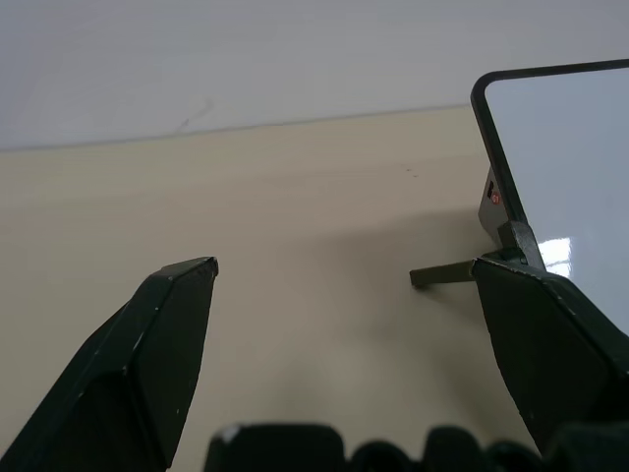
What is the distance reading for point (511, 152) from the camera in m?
0.172

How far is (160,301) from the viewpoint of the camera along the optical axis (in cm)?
6.9

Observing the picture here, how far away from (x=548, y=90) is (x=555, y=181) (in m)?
0.050

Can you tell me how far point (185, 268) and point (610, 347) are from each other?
0.079 m

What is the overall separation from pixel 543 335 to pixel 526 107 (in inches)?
5.74

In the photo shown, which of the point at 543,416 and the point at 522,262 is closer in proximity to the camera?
the point at 543,416

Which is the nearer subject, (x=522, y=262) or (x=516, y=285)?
(x=516, y=285)

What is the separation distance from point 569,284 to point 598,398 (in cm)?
2.2

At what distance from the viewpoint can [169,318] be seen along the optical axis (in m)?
0.070

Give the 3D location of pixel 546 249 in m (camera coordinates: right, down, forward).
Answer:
(0.095, 0.004, 0.156)

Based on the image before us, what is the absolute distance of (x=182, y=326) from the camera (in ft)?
0.250

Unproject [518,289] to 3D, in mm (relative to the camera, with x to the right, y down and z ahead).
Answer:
(43, 11, 81)

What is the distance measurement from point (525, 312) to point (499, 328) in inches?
0.48

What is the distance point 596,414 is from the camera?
0.061 metres

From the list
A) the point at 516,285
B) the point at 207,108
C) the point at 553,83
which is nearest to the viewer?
the point at 516,285

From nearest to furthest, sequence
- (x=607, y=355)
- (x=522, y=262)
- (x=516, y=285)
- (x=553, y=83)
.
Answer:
(x=607, y=355)
(x=516, y=285)
(x=522, y=262)
(x=553, y=83)

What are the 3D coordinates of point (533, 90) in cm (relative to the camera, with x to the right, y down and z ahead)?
(10.5, -7.1, 18.4)

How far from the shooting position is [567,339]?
0.067m

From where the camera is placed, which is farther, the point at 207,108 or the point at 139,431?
the point at 207,108

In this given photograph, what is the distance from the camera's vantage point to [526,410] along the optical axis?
0.078 metres

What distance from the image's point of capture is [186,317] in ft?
0.257

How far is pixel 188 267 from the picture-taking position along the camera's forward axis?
84 mm
